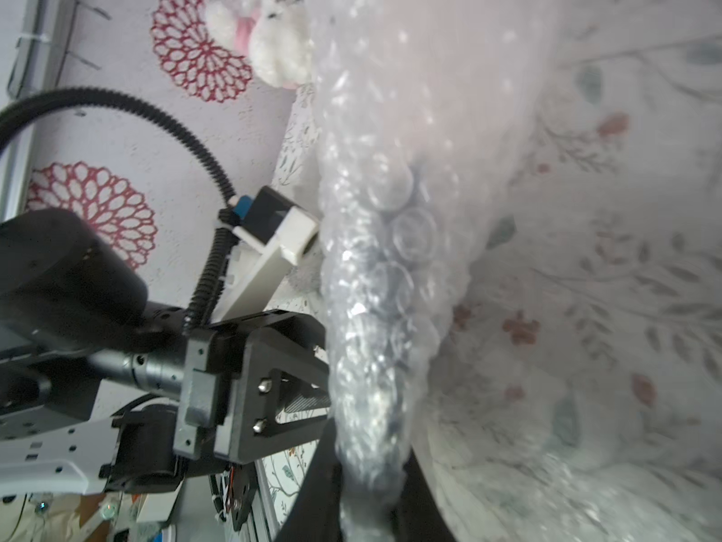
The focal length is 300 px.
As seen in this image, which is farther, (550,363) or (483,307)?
(483,307)

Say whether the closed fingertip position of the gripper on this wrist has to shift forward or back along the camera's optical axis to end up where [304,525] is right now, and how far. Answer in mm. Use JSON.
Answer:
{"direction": "back", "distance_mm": 36}

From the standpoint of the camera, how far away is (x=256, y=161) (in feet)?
2.152

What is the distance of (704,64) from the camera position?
112 mm

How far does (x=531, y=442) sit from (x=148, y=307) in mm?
222

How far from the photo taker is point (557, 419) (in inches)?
5.15

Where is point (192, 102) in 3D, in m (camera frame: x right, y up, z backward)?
(-0.320, 0.300, -0.577)

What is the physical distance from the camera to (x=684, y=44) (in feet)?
0.389

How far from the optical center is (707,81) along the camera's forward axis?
111mm

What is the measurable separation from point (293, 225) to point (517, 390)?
0.145 m

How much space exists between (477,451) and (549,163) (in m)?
0.144

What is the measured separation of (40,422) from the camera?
189mm

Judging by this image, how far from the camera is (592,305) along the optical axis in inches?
5.04

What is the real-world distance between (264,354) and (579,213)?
0.529 ft

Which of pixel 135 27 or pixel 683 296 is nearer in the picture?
pixel 683 296

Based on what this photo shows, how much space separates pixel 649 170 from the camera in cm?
12.1

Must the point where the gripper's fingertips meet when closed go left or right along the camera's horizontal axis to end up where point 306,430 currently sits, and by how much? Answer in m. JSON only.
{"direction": "left", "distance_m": 0.032}

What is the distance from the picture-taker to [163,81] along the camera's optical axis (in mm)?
547

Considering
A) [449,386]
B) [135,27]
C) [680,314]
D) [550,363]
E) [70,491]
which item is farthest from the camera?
[135,27]

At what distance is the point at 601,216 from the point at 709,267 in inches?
1.53

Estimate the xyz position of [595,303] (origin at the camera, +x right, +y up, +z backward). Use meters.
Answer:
(0.100, -0.013, -0.127)

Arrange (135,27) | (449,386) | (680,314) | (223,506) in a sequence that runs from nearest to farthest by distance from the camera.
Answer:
(680,314) → (449,386) → (223,506) → (135,27)

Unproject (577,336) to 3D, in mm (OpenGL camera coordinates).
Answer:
(94, -27, -131)

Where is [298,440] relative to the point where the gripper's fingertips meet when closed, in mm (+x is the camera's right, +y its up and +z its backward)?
(-35, -35, -68)

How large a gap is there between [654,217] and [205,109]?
2.260ft

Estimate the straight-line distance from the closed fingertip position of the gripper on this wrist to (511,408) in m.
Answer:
0.089
